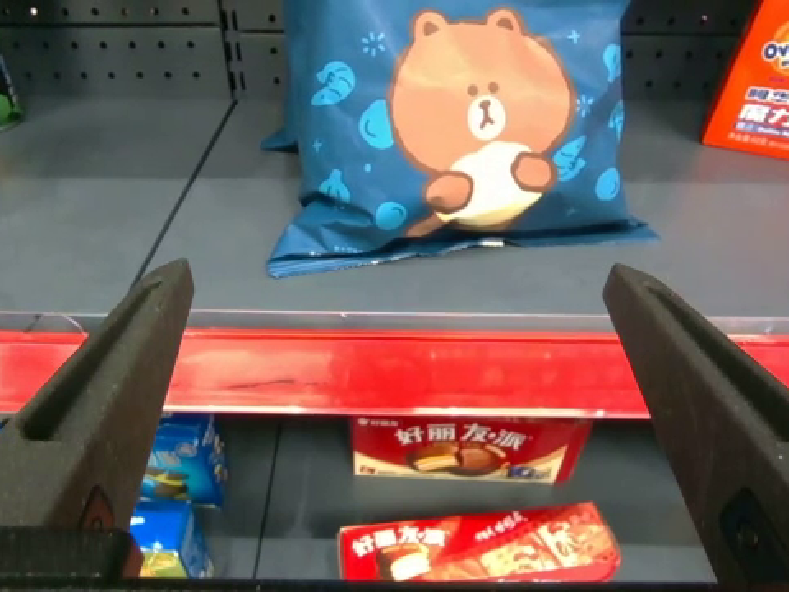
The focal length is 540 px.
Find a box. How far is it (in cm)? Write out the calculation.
Position in the image: (551, 543)
Edges: (339, 542), (615, 542)
Span in pixels = 615 - 339 = 276 px
Real span: about 25.0 cm
Distance = focal length * real span / span in pixels = 540 * 25.0 / 276 = 48.9 cm
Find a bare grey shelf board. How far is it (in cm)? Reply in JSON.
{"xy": [773, 247], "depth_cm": 30.1}
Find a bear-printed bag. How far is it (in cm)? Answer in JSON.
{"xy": [456, 109], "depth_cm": 26.1}
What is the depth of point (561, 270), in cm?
29.0
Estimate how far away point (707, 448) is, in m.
0.087
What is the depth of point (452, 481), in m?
0.633
